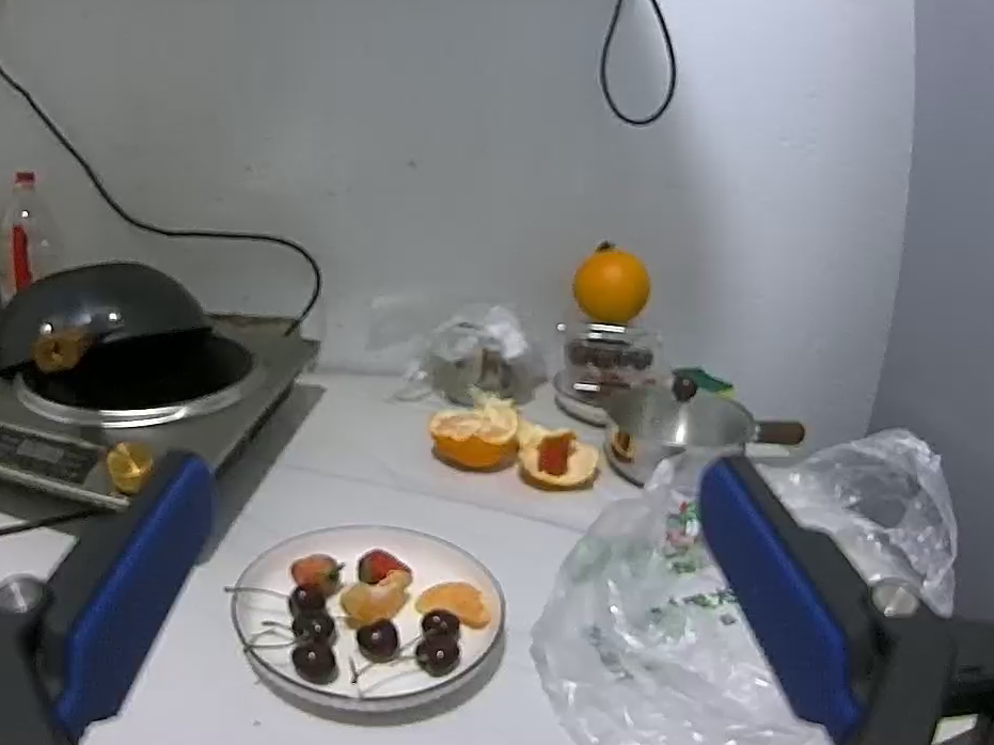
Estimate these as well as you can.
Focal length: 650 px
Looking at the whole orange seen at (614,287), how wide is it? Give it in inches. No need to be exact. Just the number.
4
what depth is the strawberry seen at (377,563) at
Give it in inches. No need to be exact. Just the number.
17
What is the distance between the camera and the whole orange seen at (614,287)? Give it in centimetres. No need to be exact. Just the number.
74
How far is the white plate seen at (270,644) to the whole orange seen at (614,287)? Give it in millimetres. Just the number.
539
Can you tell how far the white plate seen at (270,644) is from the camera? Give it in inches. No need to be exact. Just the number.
15
